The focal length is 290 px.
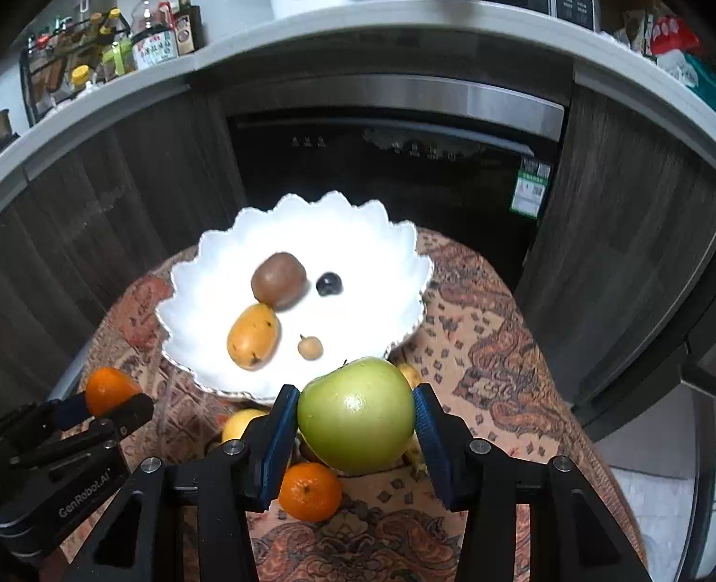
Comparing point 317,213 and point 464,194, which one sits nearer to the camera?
point 317,213

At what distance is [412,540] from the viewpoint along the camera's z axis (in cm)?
15.9

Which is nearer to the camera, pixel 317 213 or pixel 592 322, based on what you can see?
pixel 317 213

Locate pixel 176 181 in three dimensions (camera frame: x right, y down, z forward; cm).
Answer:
(-36.8, -23.1, 48.5)

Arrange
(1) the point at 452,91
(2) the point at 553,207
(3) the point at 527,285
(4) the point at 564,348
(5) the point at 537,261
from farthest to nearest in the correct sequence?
1. (4) the point at 564,348
2. (3) the point at 527,285
3. (5) the point at 537,261
4. (2) the point at 553,207
5. (1) the point at 452,91

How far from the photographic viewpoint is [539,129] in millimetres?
282

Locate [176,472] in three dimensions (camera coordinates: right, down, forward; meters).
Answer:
(-0.054, 0.052, 0.061)

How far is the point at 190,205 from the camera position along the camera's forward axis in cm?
54.0

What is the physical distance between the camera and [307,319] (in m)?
0.314

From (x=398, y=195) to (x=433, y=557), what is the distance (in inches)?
18.86

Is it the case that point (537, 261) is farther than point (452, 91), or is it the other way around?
point (537, 261)

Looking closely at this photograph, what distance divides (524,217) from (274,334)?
38.0 centimetres

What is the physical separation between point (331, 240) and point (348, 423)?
11.95 inches

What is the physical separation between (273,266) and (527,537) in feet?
1.172

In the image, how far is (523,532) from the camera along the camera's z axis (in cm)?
14.5

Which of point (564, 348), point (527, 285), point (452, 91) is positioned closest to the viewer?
point (452, 91)

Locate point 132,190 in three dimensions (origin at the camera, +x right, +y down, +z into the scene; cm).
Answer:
(-41.2, -19.5, 39.8)

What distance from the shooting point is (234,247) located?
357 mm

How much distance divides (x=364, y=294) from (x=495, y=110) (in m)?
0.297

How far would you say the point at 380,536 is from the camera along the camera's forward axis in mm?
163

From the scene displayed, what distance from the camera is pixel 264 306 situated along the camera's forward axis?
29.4 cm

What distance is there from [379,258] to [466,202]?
18.9 centimetres

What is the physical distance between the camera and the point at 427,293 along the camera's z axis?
336 millimetres
